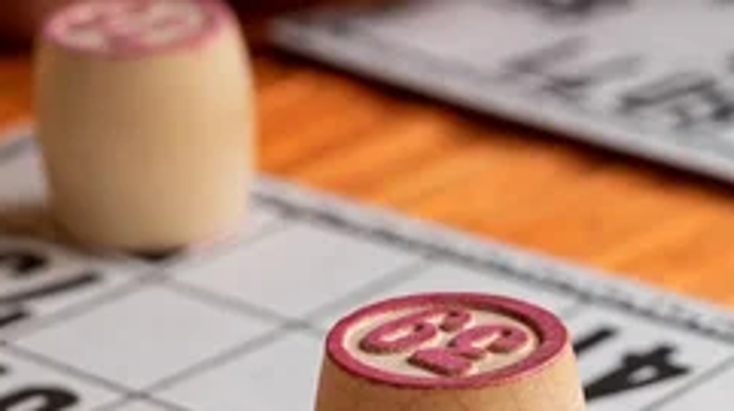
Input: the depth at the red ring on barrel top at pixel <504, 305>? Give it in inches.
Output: 13.0 in
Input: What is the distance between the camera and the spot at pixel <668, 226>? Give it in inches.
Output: 16.3 in
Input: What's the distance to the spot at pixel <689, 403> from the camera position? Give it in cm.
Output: 36.5 cm
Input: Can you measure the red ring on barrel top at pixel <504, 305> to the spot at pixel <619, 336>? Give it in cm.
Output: 5.0 cm
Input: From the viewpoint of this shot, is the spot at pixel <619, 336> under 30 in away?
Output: yes
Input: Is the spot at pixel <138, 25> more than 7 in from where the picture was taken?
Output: yes
